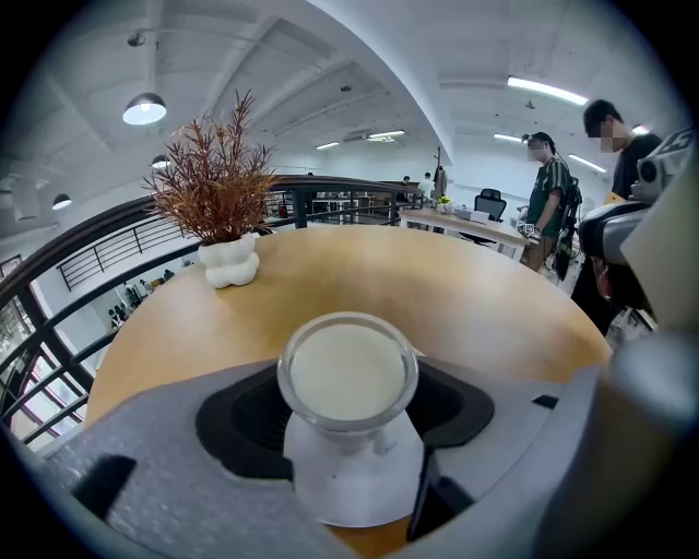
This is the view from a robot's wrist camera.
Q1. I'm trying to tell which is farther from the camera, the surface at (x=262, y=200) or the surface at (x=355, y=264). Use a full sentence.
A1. Given the surface at (x=262, y=200) and the surface at (x=355, y=264), the farther one from the lens is the surface at (x=355, y=264).

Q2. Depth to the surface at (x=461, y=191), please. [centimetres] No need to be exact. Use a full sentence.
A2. The camera's distance to the surface at (x=461, y=191) comes out to 474 centimetres.

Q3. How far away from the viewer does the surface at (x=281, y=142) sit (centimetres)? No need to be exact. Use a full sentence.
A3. The estimated depth of the surface at (x=281, y=142) from the camera is 495 centimetres.

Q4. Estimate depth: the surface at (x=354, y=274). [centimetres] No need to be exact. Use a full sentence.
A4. From the look of it, the surface at (x=354, y=274) is 31 centimetres from the camera.

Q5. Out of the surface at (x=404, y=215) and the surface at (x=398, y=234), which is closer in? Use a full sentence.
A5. Depth-wise, of the surface at (x=404, y=215) and the surface at (x=398, y=234), the nearer is the surface at (x=398, y=234).

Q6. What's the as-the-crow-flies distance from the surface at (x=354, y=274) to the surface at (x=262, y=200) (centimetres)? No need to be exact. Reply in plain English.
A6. Straight-line distance, the surface at (x=354, y=274) to the surface at (x=262, y=200): 21 centimetres.

